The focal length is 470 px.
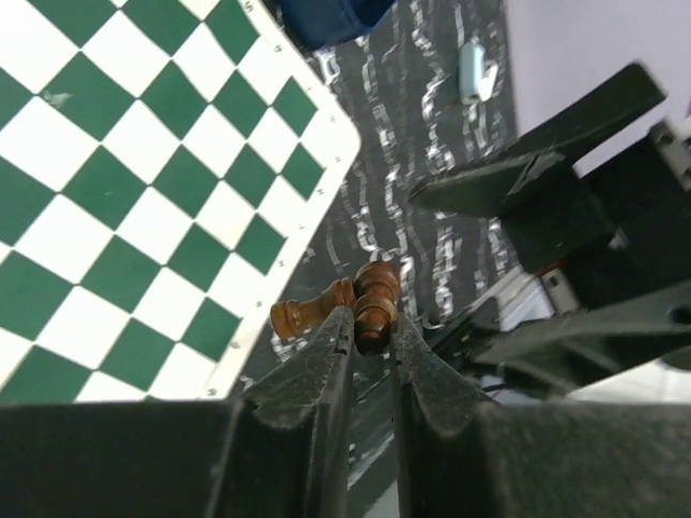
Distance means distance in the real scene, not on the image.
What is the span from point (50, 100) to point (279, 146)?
0.156m

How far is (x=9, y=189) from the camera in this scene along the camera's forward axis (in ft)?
0.824

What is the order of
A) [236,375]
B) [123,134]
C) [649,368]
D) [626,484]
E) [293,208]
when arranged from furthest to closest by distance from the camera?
[649,368] → [293,208] → [236,375] → [123,134] → [626,484]

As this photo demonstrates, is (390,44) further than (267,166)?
Yes

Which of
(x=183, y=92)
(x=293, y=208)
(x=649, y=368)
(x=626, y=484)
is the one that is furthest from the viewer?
(x=649, y=368)

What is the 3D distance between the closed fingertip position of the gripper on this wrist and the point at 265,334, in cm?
24.1

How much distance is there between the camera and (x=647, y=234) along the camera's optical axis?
0.204 m

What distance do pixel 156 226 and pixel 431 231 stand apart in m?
0.325

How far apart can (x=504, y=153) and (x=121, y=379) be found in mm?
259

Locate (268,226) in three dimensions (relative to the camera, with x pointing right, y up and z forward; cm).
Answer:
(-5.9, 2.6, 37.1)

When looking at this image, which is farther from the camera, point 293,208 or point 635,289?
point 293,208

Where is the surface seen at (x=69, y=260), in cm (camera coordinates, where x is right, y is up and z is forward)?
(-15.5, -0.1, 27.3)

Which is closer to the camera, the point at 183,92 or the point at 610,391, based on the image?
the point at 183,92

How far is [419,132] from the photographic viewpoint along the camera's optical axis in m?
0.517

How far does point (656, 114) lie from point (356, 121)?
44.6 cm

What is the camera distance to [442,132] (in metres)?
0.553

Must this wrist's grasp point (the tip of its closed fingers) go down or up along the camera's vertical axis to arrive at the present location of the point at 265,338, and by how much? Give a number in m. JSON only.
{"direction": "down", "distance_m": 0.044}

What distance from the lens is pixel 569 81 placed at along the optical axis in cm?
66.0

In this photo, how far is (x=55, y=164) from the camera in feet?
0.871

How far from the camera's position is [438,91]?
543 millimetres

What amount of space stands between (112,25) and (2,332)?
0.601 feet

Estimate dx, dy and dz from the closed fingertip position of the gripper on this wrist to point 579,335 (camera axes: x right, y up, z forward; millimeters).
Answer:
(81, -10, 23)

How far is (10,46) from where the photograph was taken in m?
0.249

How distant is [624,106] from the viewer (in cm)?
20.0

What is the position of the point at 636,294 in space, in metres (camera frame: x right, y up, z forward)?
(0.138, -0.017, 0.210)

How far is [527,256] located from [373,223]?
0.236 m

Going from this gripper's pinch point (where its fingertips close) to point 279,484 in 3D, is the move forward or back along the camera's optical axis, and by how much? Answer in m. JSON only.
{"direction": "back", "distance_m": 0.096}
